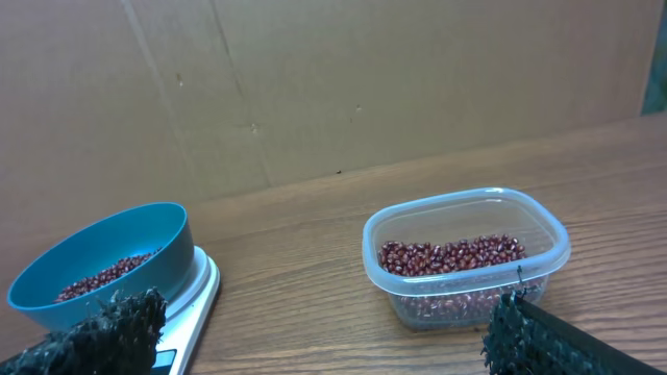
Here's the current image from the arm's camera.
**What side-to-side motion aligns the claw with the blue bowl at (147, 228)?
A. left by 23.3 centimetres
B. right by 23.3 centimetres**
A.

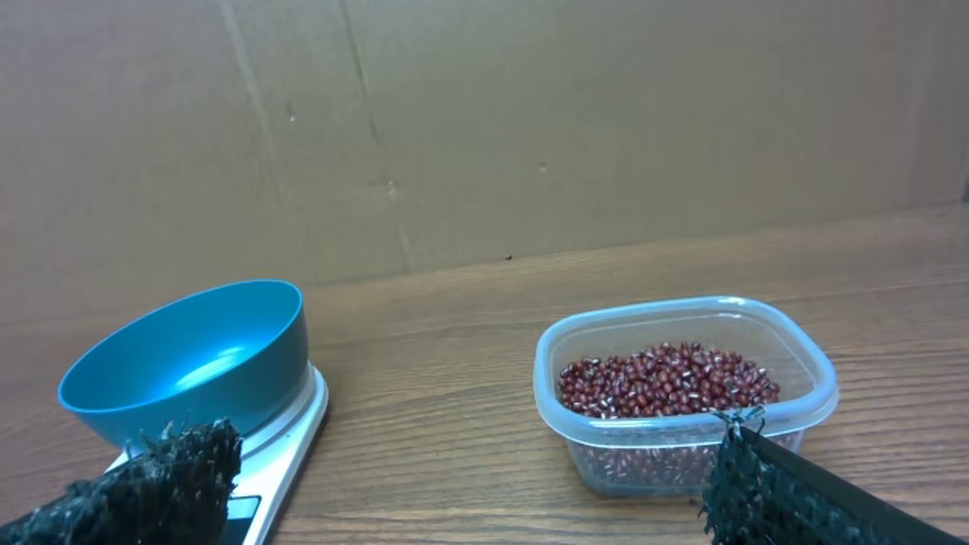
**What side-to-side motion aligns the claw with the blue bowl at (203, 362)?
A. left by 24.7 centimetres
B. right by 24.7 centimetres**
A.

